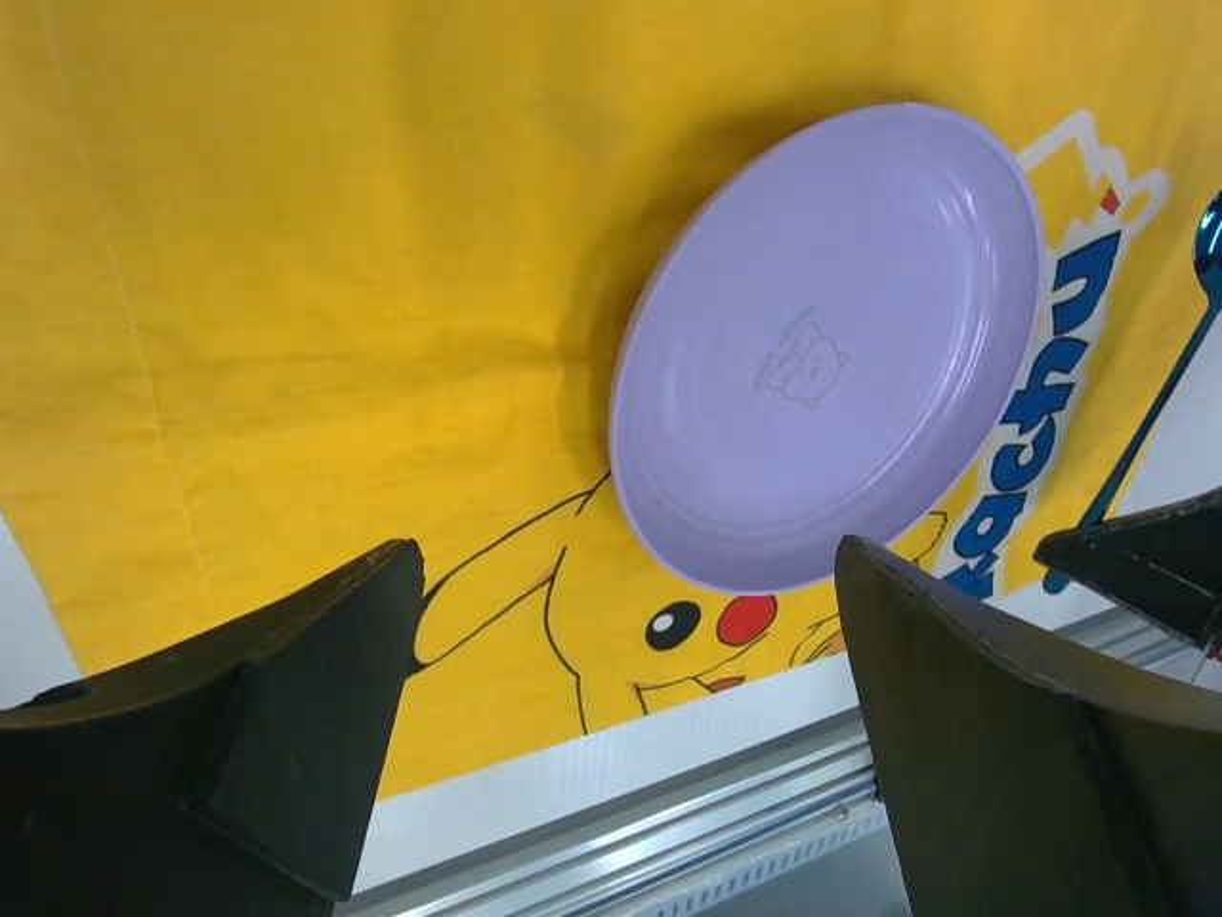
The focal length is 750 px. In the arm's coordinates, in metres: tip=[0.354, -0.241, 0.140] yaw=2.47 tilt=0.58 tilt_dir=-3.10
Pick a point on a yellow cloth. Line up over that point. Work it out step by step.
Yellow cloth: pixel (329, 249)
Spot straight below the gripper: (467, 360)
Offset right in the image ≈ -0.036 m
Offset up in the image ≈ 0.040 m
Image right, in the arm's axes = (cos(yaw), sin(yaw)) = (cos(2.47), sin(2.47)) = (-0.783, 0.622)
Image up, in the arm's axes = (-sin(yaw), cos(yaw)) = (-0.622, -0.783)
Move = offset right × image right + offset up × image up = -0.036 × (-0.783, 0.622) + 0.040 × (-0.622, -0.783) = (0.003, -0.054) m
Target = tip + move = (0.354, -0.241) + (0.003, -0.054) = (0.357, -0.295) m
Distance to move = √(0.003² + (-0.054)²) = 0.054 m
Lined up before moving (within 0.02 m)? 0.054 ≥ 0.02, so no
